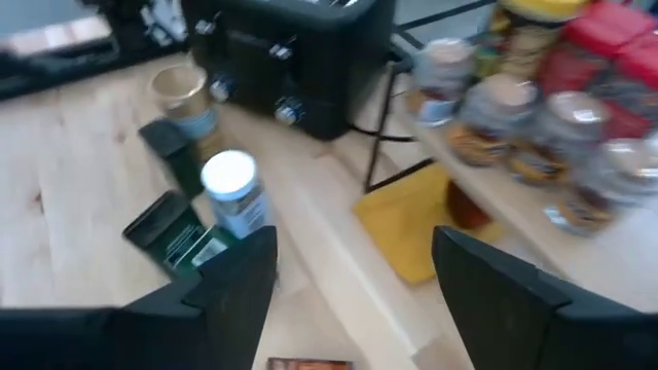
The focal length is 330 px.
From the camera, how far is the spot at pixel (508,180)? Answer: Approximately 242 mm
the depth at the spot at pixel (539,230)? Answer: Approximately 221 mm
Is it the case that the spot at pixel (69,62) is closer to the camera than the spot at pixel (231,323)? Answer yes or no. Answer: No
How far off is the spot at pixel (379,51) from whoever took this picture? Answer: Approximately 462 mm
Need depth of the spot at pixel (357,28) from the camera. Answer: Approximately 354 mm
